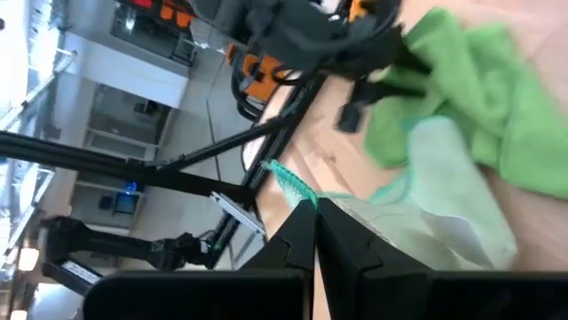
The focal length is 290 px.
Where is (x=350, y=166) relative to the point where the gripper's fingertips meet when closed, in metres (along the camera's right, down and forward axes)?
(0.093, -0.011, 0.343)

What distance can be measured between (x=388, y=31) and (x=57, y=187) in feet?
18.95

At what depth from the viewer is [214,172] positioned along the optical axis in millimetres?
3593

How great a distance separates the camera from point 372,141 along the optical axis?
41.0cm

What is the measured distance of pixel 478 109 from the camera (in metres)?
0.28

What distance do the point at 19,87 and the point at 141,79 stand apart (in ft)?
5.68

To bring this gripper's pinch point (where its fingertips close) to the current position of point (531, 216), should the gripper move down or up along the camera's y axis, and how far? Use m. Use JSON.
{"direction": "down", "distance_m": 0.028}

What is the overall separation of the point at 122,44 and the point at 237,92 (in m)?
3.68

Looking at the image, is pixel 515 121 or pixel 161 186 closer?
pixel 515 121

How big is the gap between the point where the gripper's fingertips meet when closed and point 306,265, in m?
0.05

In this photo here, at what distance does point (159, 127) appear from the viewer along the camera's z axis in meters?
5.38

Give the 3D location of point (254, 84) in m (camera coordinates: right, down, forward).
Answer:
(-0.235, -0.596, 2.219)

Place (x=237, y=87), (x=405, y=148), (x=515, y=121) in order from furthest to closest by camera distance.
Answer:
(x=237, y=87) → (x=405, y=148) → (x=515, y=121)

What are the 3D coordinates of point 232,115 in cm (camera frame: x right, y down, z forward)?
(-63.8, -57.9, 354.4)

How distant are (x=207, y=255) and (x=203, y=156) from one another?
335 millimetres

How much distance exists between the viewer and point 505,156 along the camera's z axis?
0.26 meters

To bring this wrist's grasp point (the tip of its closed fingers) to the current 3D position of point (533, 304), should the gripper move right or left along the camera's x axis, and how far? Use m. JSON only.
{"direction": "right", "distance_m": 0.020}

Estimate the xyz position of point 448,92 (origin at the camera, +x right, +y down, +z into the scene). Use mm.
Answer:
(181, -77, 314)

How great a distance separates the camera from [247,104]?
2.43m

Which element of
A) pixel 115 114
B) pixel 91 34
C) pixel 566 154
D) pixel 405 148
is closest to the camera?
pixel 566 154

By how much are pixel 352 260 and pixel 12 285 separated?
5719 millimetres

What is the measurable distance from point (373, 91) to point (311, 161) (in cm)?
22.6

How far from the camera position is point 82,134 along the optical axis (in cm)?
489.0

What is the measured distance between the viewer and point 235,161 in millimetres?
3092

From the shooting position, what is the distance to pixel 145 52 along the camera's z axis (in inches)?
197.35

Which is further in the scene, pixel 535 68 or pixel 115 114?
pixel 115 114

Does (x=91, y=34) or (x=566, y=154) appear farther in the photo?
(x=91, y=34)
